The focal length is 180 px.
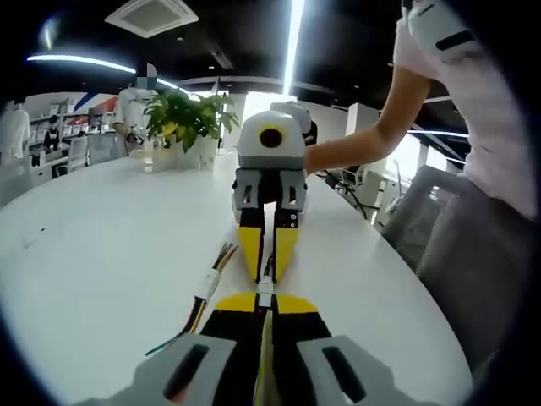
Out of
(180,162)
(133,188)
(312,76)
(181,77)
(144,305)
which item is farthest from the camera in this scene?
(181,77)

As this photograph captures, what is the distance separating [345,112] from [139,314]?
6074 millimetres

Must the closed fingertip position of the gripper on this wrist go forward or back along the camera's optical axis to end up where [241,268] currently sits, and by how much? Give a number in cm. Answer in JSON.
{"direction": "forward", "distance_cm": 4.8}

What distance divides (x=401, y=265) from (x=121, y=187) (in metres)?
0.60

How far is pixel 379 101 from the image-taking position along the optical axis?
345.2cm

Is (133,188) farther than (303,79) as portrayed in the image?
No

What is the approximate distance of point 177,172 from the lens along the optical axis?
54.0 centimetres

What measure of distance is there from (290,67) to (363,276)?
3.90 m

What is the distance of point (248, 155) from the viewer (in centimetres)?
18.6

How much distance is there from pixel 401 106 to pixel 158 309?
473 millimetres

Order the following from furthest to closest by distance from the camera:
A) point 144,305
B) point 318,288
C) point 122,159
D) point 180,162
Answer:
point 122,159 > point 180,162 > point 318,288 > point 144,305

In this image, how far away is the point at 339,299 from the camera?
0.470 feet

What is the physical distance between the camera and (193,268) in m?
0.16

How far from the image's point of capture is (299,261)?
0.641ft

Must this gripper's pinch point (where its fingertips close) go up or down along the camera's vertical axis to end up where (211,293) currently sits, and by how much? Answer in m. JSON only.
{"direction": "down", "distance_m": 0.019}

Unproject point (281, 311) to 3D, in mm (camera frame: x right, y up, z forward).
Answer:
(7, -56, 88)

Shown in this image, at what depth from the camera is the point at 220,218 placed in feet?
0.88

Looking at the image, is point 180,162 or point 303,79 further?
point 303,79

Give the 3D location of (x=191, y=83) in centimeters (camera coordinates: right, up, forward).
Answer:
(-247.7, 404.4, 423.4)

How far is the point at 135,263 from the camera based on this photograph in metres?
0.14

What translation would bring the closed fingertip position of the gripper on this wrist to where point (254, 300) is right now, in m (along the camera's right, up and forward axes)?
(-0.006, -0.003, -0.029)

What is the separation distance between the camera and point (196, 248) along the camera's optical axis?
0.19 meters

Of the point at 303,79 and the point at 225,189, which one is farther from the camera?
the point at 303,79

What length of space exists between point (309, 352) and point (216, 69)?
5.69 meters

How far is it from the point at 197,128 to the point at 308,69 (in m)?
4.26

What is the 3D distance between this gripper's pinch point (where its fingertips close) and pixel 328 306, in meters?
0.07

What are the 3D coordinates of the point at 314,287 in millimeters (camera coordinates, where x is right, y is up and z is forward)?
(45, -75, 159)
